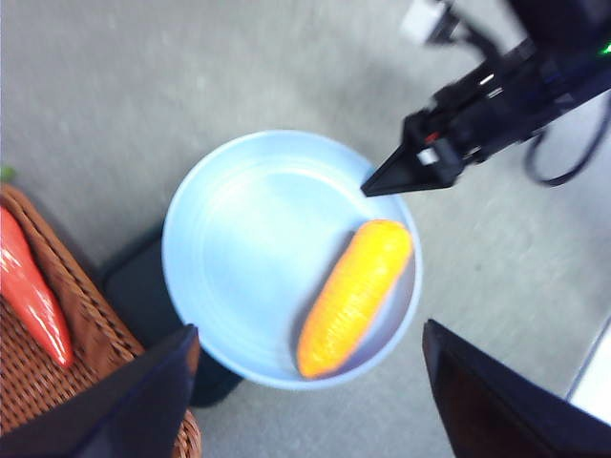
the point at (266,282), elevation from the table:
31 millimetres
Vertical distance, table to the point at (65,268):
61 millimetres
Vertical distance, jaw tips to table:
278 millimetres
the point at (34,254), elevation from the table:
50 millimetres
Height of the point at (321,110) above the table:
0 millimetres
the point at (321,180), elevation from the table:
29 millimetres
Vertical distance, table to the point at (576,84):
217 millimetres
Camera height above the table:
400 millimetres
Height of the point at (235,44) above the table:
0 millimetres
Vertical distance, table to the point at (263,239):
33 millimetres
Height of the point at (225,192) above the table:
31 millimetres
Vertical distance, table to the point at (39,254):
55 millimetres
